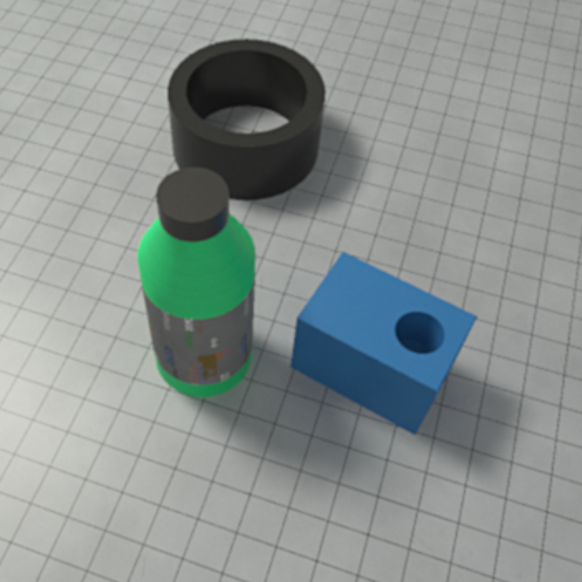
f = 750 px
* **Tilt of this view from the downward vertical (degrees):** 34
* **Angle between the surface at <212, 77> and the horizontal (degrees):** 90
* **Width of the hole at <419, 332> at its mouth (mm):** 25
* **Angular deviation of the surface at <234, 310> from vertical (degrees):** 0
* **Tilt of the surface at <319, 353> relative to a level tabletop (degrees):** 90
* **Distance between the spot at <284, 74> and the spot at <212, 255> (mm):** 223
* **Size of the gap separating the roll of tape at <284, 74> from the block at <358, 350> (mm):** 89
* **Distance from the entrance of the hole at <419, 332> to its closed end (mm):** 27
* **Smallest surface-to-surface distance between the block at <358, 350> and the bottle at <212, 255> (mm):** 22
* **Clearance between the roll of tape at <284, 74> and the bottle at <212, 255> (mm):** 87
